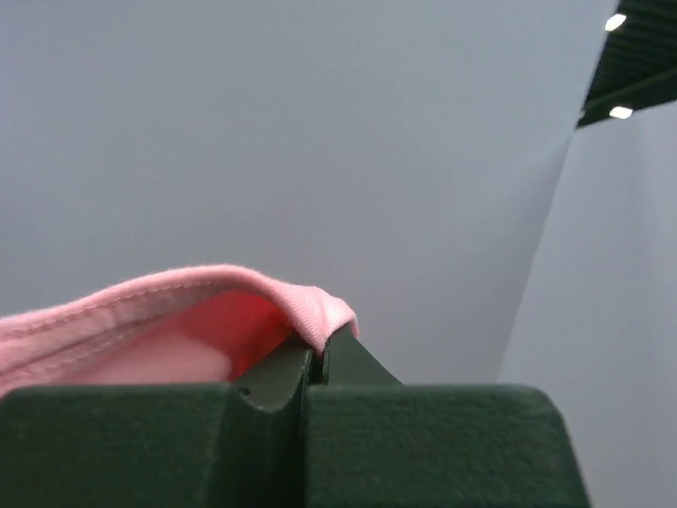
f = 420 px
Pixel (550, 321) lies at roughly 656 millimetres from the camera.
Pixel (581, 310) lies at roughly 584 millimetres from the camera.
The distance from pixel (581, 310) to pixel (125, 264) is 650 millimetres.
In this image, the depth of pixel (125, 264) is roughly 595 millimetres.
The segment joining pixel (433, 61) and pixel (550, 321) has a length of 432 millimetres.
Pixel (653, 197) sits 511 millimetres from the camera.
